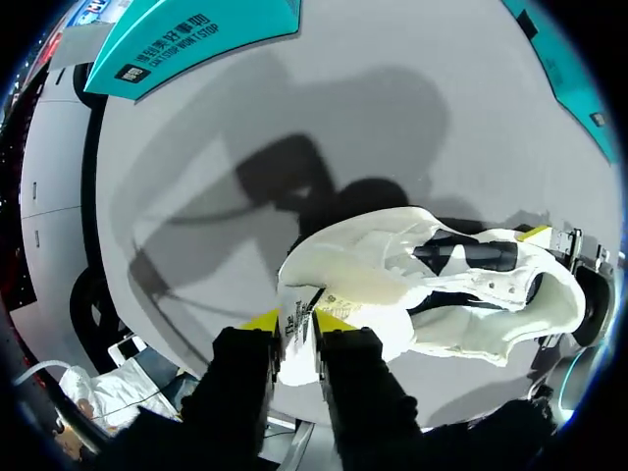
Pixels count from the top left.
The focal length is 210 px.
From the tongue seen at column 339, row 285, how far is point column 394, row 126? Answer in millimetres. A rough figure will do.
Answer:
I get 153 millimetres.
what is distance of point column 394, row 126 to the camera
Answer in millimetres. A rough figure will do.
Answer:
Roughly 165 millimetres.
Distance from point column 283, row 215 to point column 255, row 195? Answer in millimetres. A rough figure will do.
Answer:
About 38 millimetres, straight-line.
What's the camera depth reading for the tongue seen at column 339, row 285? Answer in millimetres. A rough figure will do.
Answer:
137 millimetres from the camera.
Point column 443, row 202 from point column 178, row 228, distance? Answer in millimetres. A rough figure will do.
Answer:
I'd say 331 millimetres.
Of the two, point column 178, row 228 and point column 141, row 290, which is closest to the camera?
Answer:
It's point column 178, row 228.
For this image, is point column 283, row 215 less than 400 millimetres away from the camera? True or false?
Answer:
true
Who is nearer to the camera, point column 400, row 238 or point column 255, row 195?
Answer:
Point column 400, row 238, I think.
